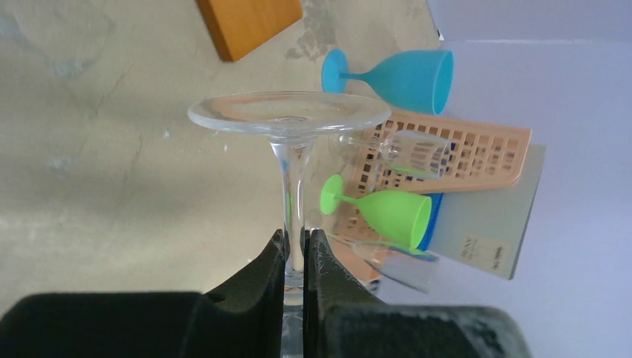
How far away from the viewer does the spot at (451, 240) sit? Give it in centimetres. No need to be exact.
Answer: 60 centimeters.
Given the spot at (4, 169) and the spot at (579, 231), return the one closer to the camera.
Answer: The spot at (4, 169).
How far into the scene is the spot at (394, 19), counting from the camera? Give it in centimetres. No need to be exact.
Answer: 62 centimeters.
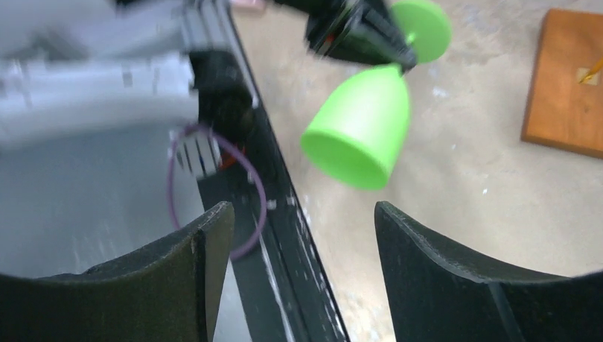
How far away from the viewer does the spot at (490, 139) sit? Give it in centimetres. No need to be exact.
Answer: 43 centimeters.
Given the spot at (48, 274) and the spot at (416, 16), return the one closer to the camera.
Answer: The spot at (416, 16).
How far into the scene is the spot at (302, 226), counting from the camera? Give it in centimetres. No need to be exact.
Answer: 44 centimeters.
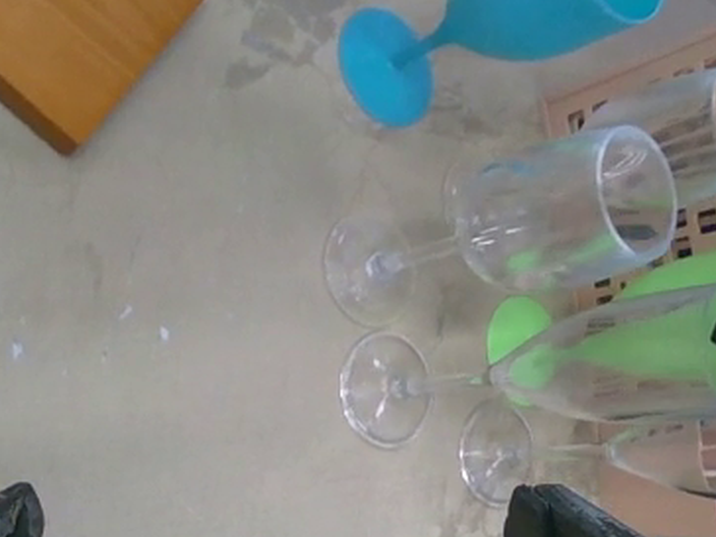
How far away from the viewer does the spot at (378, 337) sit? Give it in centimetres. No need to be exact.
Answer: 49 centimeters.
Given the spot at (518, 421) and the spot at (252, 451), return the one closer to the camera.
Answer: The spot at (252, 451).
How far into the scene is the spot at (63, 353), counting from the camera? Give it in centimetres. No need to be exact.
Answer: 37 centimeters.
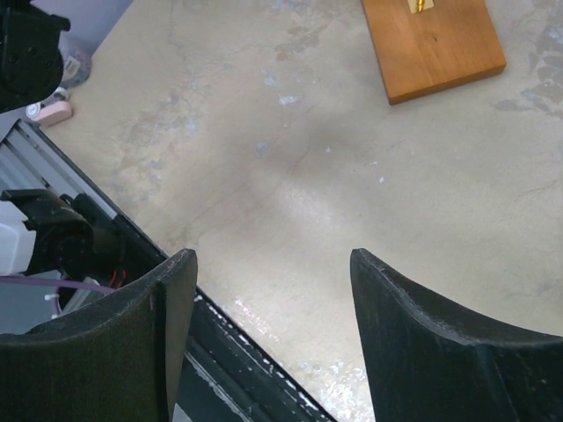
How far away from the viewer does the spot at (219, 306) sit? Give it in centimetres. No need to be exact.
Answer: 45 centimeters.
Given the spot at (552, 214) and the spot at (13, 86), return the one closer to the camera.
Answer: The spot at (13, 86).
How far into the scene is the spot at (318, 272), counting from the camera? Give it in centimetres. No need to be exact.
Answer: 42 centimeters.
